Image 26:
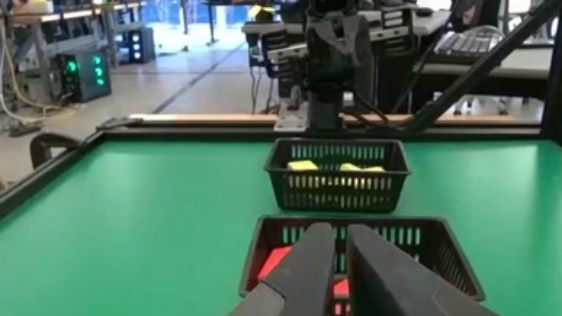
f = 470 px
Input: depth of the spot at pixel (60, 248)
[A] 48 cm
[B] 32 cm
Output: A
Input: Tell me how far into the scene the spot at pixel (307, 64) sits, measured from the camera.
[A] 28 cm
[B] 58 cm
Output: B
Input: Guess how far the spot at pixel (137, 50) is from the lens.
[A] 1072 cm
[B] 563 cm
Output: B
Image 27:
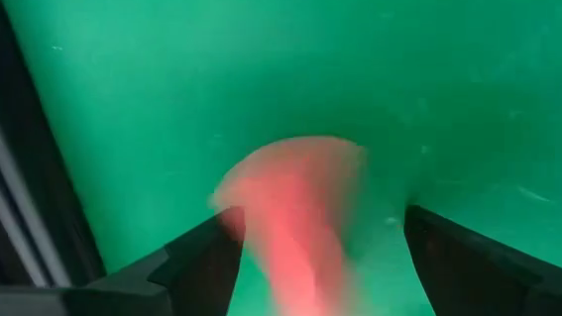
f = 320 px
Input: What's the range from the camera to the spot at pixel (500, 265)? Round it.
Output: 6 cm
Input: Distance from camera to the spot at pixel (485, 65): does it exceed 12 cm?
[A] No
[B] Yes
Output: A
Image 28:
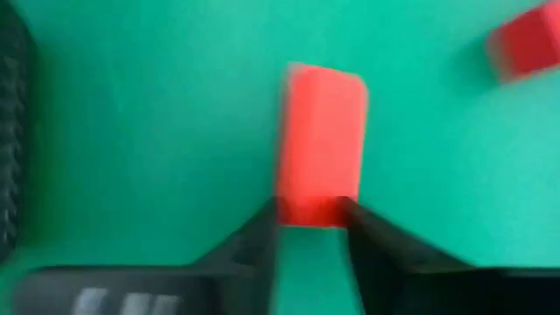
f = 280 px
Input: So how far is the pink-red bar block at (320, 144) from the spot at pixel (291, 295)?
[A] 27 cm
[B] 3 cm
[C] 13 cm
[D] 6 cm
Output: D
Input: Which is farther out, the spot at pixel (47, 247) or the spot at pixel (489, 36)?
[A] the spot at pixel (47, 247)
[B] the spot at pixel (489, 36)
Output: B
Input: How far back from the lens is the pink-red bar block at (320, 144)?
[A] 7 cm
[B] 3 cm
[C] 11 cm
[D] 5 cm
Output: C
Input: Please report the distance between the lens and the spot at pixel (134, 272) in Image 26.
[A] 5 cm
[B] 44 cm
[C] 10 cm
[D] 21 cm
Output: B
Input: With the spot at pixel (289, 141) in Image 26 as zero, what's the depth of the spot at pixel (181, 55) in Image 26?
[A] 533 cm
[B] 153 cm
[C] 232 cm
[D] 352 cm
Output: A
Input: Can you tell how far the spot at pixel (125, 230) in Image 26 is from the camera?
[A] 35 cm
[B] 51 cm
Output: B
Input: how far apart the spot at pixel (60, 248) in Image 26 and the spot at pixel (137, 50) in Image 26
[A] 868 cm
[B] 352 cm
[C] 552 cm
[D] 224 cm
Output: C
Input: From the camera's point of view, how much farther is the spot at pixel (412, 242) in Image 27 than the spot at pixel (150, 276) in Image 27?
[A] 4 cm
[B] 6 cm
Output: A
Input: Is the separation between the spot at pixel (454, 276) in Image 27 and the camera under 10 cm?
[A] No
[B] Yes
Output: B
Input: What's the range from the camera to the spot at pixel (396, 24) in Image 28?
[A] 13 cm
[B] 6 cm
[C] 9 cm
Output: A
